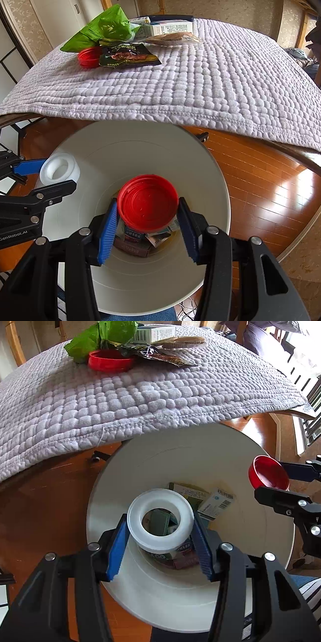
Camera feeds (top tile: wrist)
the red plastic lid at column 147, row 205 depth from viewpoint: 11.5 cm
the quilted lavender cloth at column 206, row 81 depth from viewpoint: 12.6 cm
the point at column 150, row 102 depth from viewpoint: 11.7 cm
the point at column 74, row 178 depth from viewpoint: 14.7 cm
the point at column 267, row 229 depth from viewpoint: 78.2 cm
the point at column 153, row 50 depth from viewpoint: 16.8 cm
